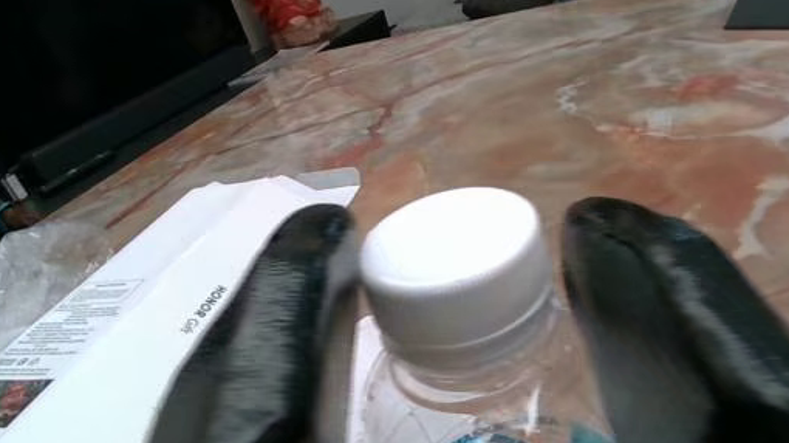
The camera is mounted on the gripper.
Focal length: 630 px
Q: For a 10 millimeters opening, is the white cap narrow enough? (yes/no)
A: no
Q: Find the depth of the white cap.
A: ~81 millimeters
